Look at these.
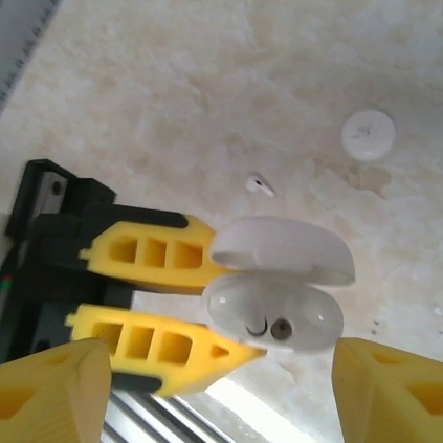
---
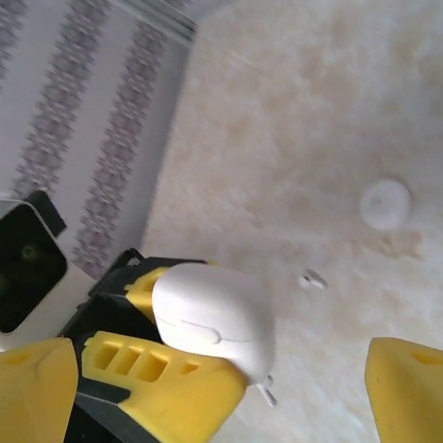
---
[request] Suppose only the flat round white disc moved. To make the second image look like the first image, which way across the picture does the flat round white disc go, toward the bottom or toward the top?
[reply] toward the top
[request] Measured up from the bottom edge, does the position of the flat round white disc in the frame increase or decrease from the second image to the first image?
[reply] increase
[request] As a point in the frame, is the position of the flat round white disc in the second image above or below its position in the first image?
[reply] below
